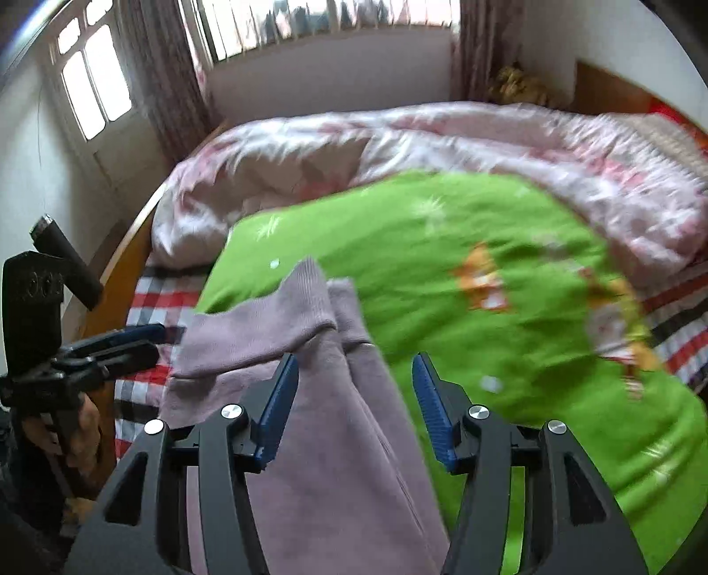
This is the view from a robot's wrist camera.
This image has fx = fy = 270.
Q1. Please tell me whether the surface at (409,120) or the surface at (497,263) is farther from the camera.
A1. The surface at (409,120)

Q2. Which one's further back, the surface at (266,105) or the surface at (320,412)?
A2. The surface at (266,105)

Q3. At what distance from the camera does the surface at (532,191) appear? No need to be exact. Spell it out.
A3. Eleven inches

